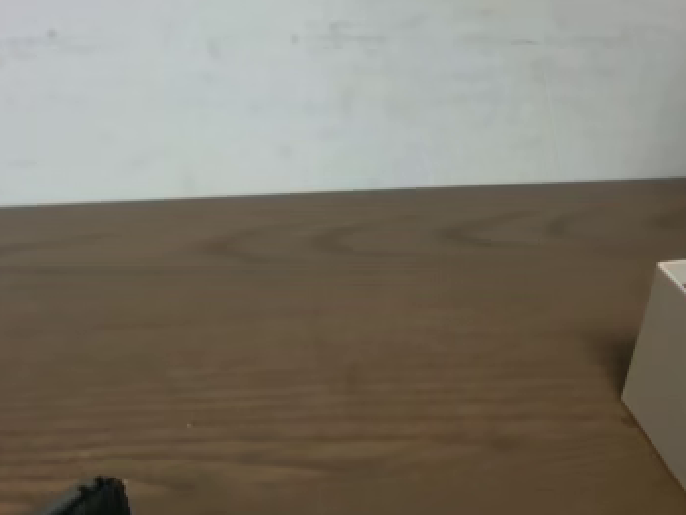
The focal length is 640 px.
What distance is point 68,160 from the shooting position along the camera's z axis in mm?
568

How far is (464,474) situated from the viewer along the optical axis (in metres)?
0.314

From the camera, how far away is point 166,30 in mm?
522

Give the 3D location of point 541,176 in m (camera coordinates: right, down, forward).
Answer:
(0.194, -0.079, 0.611)

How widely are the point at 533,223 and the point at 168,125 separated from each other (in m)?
0.321

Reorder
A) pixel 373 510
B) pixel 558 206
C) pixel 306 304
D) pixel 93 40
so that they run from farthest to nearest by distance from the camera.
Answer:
pixel 558 206 > pixel 93 40 > pixel 306 304 > pixel 373 510

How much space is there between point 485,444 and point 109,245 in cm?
33.8

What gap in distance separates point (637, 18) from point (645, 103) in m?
0.081

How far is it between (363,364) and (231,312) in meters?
0.105

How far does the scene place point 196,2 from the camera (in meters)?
0.514

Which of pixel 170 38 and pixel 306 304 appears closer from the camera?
pixel 306 304

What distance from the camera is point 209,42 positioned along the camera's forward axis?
0.529 metres

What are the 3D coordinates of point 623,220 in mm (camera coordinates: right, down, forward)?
(255, -34, 556)

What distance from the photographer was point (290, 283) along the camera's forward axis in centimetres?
47.3

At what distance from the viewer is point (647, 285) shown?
464 millimetres

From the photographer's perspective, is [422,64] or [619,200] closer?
[422,64]

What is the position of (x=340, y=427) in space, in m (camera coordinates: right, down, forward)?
(-0.001, 0.092, 0.347)

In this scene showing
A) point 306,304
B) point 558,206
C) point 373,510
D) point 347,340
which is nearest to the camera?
point 373,510

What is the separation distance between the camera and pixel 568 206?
580 millimetres

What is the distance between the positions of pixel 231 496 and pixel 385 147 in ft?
1.180

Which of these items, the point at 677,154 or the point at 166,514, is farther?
the point at 677,154

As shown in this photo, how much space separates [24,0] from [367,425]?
405 mm

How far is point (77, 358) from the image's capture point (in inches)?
15.94
